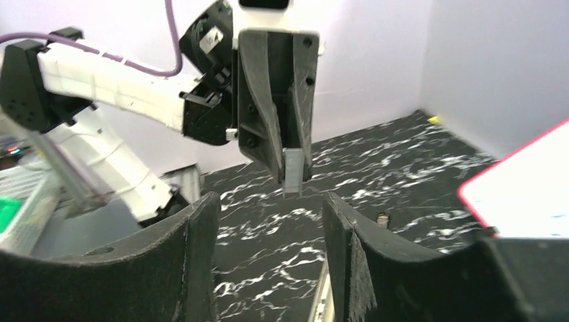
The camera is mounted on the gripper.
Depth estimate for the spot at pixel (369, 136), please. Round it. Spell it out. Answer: eighty-six centimetres
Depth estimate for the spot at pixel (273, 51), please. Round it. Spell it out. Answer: twenty-four centimetres
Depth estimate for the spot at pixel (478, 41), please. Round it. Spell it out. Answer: sixty-nine centimetres
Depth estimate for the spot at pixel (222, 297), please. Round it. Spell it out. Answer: fifty-one centimetres
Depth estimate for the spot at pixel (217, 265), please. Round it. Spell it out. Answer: fifty-seven centimetres
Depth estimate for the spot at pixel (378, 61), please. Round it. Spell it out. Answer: eighty-three centimetres
